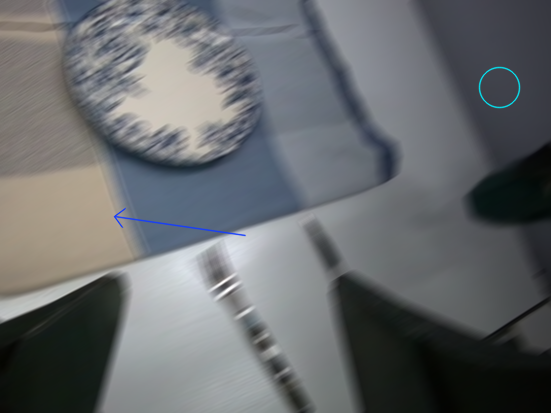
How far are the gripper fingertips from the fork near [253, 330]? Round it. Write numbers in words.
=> Twenty-seven centimetres.
